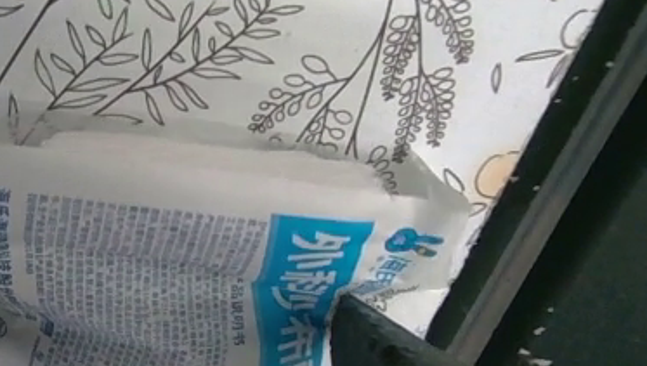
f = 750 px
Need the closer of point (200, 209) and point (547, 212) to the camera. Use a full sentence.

Of point (200, 209) and point (547, 212), the one in front from the camera's view is point (200, 209).

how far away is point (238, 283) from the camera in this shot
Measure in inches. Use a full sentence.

From where the picture was taken, point (238, 283) is about 5.2 inches away.

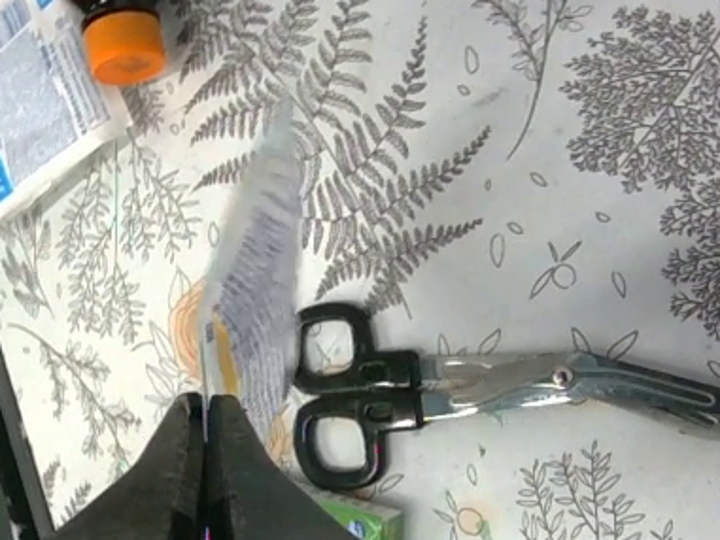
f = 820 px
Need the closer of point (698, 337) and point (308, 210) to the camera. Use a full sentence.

Of point (698, 337) and point (308, 210), the one in front from the camera's view is point (698, 337).

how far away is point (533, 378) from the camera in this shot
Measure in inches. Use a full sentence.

From where the picture was taken, point (533, 378) is about 9.9 inches away.

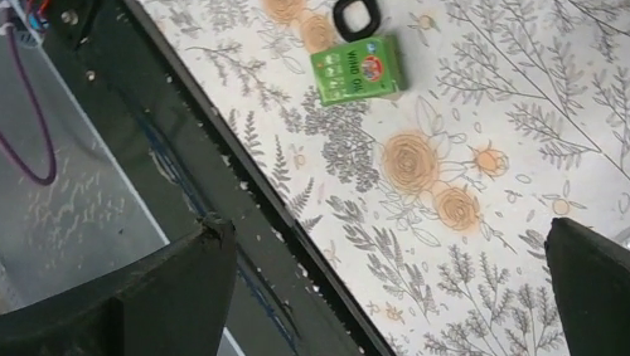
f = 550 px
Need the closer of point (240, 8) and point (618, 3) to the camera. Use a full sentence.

Of point (240, 8) and point (618, 3), the one in front from the camera's view is point (618, 3).

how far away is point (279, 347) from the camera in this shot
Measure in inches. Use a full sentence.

From where the picture was taken, point (279, 347) is about 18.2 inches away.

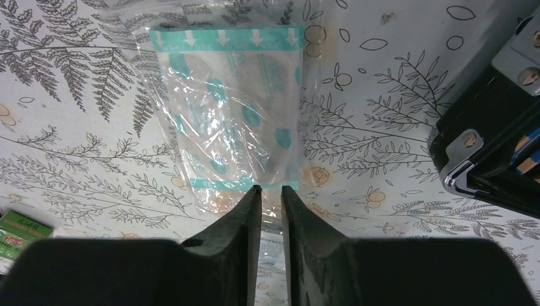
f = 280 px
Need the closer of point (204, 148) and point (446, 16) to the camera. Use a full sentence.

Of point (204, 148) and point (446, 16), the one in front from the camera's view is point (446, 16).

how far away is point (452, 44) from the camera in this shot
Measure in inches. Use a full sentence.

From where the picture was taken, point (452, 44) is about 4.3 inches away.

